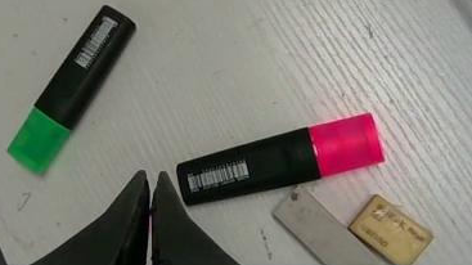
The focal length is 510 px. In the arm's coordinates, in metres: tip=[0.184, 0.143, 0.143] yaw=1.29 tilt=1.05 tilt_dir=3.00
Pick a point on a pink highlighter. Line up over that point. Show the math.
Pink highlighter: at (305, 155)
Spot straight below the gripper: (214, 191)
Error right in the image ≈ 0.047 m
Error up in the image ≈ 0.018 m
Image right, in the arm's axes = (cos(yaw), sin(yaw)) = (cos(1.29), sin(1.29)) = (0.277, 0.961)
Image up, in the arm's axes = (-sin(yaw), cos(yaw)) = (-0.961, 0.277)
Move = error right × image right + error up × image up = 0.047 × (0.277, 0.961) + 0.018 × (-0.961, 0.277) = (-0.004, 0.050) m
Goal = tip + move = (0.184, 0.143) + (-0.004, 0.050) = (0.180, 0.193) m
Length of the move = √((-0.004)² + 0.050²) = 0.050 m
Lined up before the move (within 0.02 m)? 0.050 ≥ 0.02, so no
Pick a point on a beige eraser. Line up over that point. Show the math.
Beige eraser: at (382, 225)
Spot straight below the gripper: (214, 191)
Error right in the image ≈ 0.083 m
Error up in the image ≈ -0.017 m
Image right, in the arm's axes = (cos(yaw), sin(yaw)) = (cos(1.29), sin(1.29)) = (0.277, 0.961)
Image up, in the arm's axes = (-sin(yaw), cos(yaw)) = (-0.961, 0.277)
Move = error right × image right + error up × image up = 0.083 × (0.277, 0.961) + (-0.017) × (-0.961, 0.277) = (0.039, 0.075) m
Goal = tip + move = (0.184, 0.143) + (0.039, 0.075) = (0.223, 0.218) m
Length of the move = √(0.039² + 0.075²) = 0.085 m
Lined up before the move (within 0.02 m)? 0.085 ≥ 0.02, so no
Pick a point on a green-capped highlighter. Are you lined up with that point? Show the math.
Green-capped highlighter: at (59, 107)
Spot straight below the gripper: (214, 191)
Error right in the image ≈ -0.089 m
Error up in the image ≈ 0.047 m
Image right, in the arm's axes = (cos(yaw), sin(yaw)) = (cos(1.29), sin(1.29)) = (0.277, 0.961)
Image up, in the arm's axes = (-sin(yaw), cos(yaw)) = (-0.961, 0.277)
Move = error right × image right + error up × image up = -0.089 × (0.277, 0.961) + 0.047 × (-0.961, 0.277) = (-0.070, -0.073) m
Goal = tip + move = (0.184, 0.143) + (-0.070, -0.073) = (0.114, 0.070) m
Length of the move = √((-0.070)² + (-0.073)²) = 0.101 m
Lined up (within 0.02 m)? 0.101 ≥ 0.02, so no
